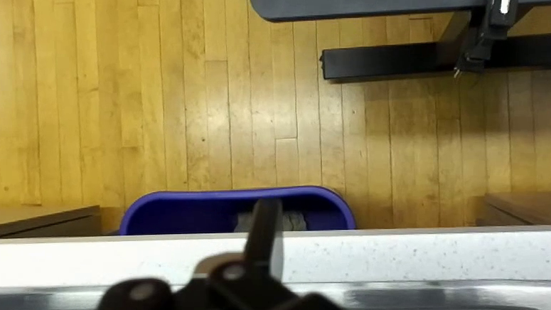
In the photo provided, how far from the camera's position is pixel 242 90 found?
134.7cm

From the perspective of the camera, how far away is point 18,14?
4.804ft

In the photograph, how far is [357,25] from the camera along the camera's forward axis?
1.285m

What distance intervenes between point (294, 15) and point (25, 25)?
1255 mm

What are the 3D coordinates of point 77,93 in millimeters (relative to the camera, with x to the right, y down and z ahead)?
(-520, -163, 1434)

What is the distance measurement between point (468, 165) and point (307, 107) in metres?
0.426

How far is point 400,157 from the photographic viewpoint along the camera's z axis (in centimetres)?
126.8

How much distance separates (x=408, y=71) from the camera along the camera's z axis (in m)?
1.190

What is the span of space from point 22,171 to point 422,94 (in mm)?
1079

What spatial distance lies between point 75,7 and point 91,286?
112.4 centimetres

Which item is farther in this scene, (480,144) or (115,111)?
(115,111)

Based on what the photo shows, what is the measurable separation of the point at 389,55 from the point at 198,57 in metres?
0.497

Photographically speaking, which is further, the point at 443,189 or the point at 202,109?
the point at 202,109

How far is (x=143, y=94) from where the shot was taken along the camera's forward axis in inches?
55.09

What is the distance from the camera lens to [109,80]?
1417 millimetres

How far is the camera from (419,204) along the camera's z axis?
1259 mm

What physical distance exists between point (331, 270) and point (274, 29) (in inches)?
38.36

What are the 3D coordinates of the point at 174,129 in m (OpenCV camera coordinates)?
(-0.260, -0.066, 1.384)

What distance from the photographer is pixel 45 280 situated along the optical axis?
505 millimetres

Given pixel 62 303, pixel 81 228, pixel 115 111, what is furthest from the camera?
pixel 115 111

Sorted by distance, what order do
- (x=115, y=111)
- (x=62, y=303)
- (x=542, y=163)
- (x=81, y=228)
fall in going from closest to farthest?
1. (x=62, y=303)
2. (x=542, y=163)
3. (x=81, y=228)
4. (x=115, y=111)

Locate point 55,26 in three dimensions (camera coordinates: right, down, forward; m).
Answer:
(-0.579, -0.341, 1.444)

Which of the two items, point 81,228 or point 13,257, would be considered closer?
point 13,257
